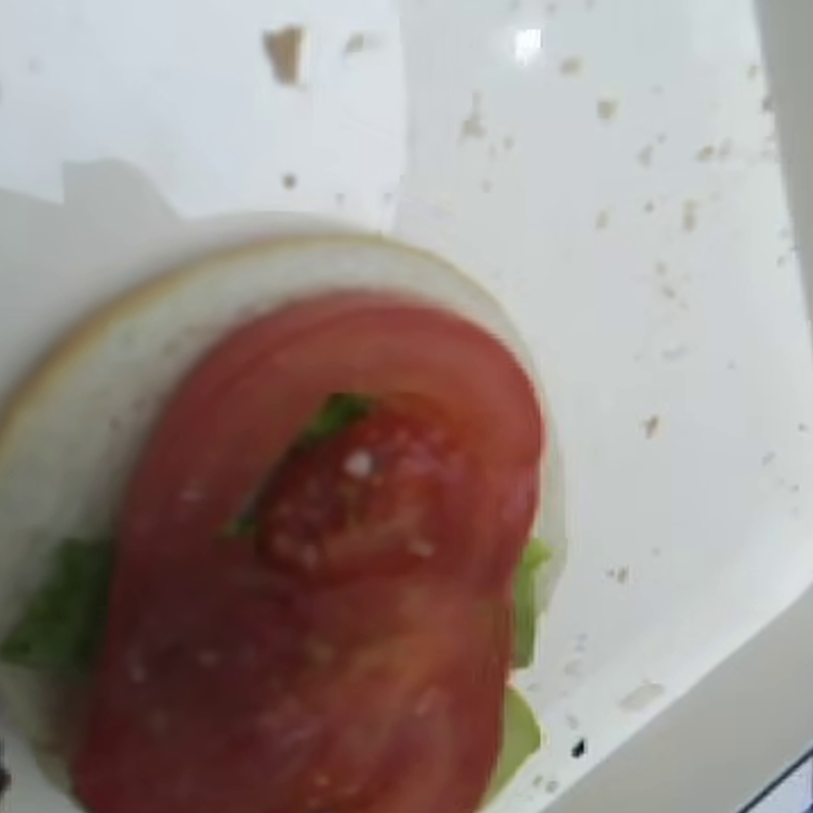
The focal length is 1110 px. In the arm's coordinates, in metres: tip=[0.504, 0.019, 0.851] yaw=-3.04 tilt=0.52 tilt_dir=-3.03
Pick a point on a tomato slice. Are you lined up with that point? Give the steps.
Tomato slice: at (291, 739)
Where the gripper would land: (293, 590)
Offset right in the image ≈ -0.002 m
Offset up in the image ≈ -0.021 m
Image right, in the arm's axes = (cos(yaw), sin(yaw)) = (cos(-3.04), sin(-3.04)) = (-0.995, -0.101)
Image up, in the arm's axes = (-sin(yaw), cos(yaw)) = (0.101, -0.995)
Move = offset right * image right + offset up * image up = -0.002 * (-0.995, -0.101) + (-0.021) * (0.101, -0.995) = (0.000, 0.021) m
Goal = tip + move = (0.504, 0.019) + (0.000, 0.021) = (0.504, 0.040) m
Length of the move = sqrt(0.000^2 + 0.021^2) = 0.021 m
Lined up (within 0.02 m)? 0.021 >= 0.02, so no
